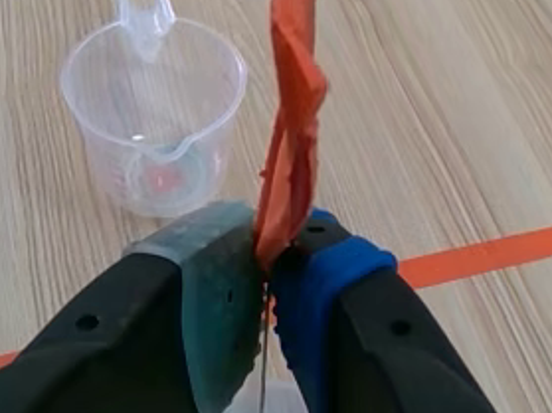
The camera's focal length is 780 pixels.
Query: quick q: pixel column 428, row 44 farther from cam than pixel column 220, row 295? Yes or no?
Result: yes
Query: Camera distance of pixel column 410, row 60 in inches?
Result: 21.6
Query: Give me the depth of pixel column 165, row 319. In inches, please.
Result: 3.9
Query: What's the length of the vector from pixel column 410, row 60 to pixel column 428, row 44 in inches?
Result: 0.9
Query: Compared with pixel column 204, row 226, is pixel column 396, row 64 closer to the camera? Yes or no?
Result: no
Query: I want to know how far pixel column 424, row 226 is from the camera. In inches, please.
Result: 18.6
